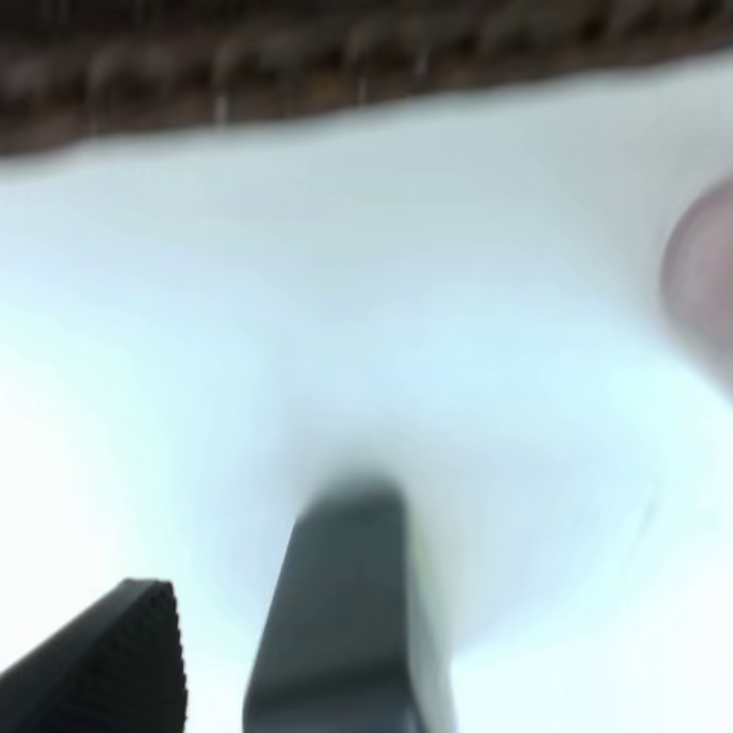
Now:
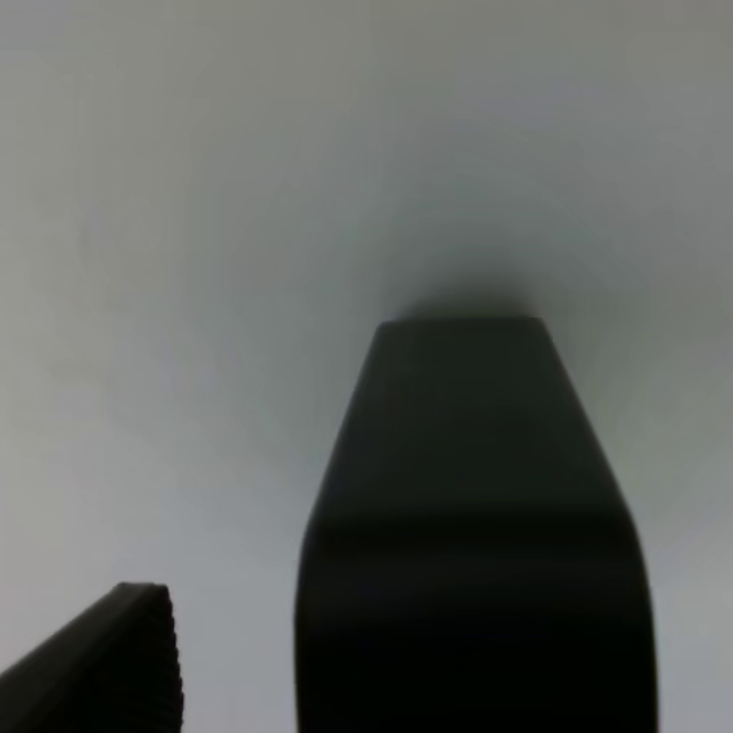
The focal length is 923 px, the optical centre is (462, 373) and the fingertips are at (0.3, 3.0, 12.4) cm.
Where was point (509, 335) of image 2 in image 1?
[376, 519]
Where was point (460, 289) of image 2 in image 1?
[348, 473]
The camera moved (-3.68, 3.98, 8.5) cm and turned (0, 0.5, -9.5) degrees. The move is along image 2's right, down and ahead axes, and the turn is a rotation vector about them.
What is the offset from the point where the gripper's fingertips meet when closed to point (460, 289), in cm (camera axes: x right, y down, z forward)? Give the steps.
Same point in image 1: (348, 473)
Lens distortion: small
Without the rotation = (348, 473) rotated by (0, -0.5, 9.5) degrees = (325, 452)
Parallax in y = 452 − 289 = 163 px
Pixels from centre = 452 − 373 = 79 px
Depth = (focal length × move down − pixels from centre × move ahead) ÷ parallax = (923 × 3.98 − 79 × 8.5) ÷ 163 = (3673.54 − 671.5) ÷ 163 = 3002.04 ÷ 163 = 18.4 cm
Right of the camera = (x − centre x) × depth ÷ focal length = (460 − 462) × 18.4 ÷ 923 = 0.0 cm
Down from the camera = (y − centre y) × depth ÷ focal length = (289 − 373) × 18.4 ÷ 923 = -1.7 cm
Offset = (right, down, depth) − fingertips = (0.0, -1.7, 18.4) − (0.3, 3.0, 12.4) = (-0.3, -4.7, 6.0) cm
Is that point where the fingertips would close? no
